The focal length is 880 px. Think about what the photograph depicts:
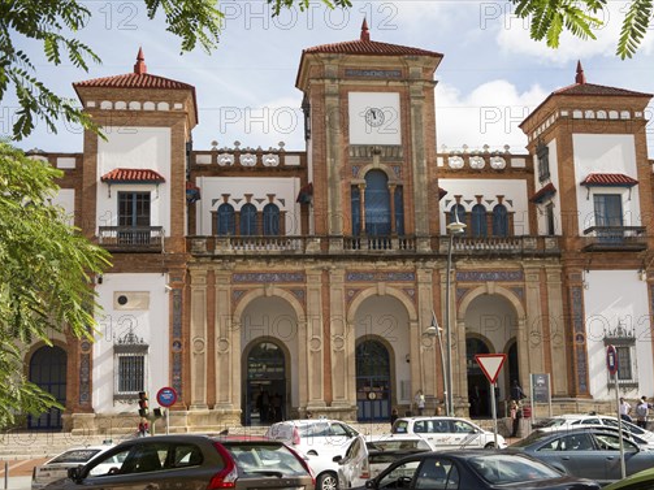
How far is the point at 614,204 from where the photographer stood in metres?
39.7

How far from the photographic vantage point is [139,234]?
36.8 metres

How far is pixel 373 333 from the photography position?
40.0 m

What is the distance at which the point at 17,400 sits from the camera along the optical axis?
38.6ft

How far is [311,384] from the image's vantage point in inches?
1450

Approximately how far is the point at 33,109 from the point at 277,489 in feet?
22.4

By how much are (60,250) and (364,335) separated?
29010mm

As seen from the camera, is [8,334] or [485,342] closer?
[8,334]

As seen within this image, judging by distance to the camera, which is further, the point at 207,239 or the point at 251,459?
the point at 207,239

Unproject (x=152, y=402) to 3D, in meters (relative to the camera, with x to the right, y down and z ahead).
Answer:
(-6.95, 6.28, 35.36)

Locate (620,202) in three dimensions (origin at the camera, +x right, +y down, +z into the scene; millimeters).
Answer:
(13358, -1951, 39798)

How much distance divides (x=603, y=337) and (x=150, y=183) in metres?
20.6

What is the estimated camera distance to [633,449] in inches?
753

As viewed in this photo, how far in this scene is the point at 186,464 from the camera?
12055 millimetres

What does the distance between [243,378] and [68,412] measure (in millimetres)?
7763

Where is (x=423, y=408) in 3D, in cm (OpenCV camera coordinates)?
(400, 680, 3654)

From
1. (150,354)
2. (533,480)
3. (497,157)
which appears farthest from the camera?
(497,157)

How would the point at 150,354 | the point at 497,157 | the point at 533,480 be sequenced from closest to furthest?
the point at 533,480, the point at 150,354, the point at 497,157

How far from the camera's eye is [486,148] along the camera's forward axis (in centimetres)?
4308

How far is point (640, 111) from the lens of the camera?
40.8 metres

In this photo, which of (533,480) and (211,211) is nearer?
(533,480)

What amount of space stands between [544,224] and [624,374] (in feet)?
26.0

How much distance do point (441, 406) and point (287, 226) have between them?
10.9 m
